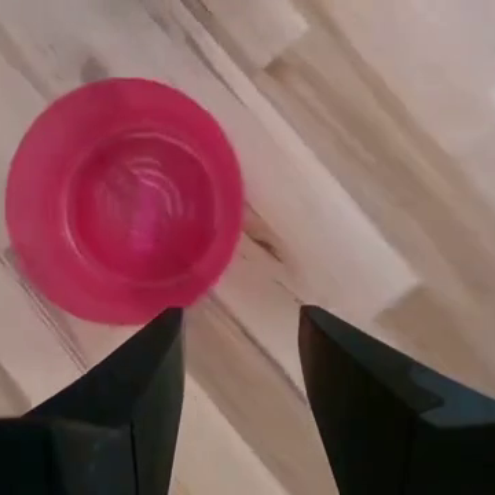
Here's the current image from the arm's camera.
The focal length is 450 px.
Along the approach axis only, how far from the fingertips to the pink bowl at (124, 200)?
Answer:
15.5 centimetres
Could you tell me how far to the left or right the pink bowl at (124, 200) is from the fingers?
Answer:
Left: 5.7 centimetres
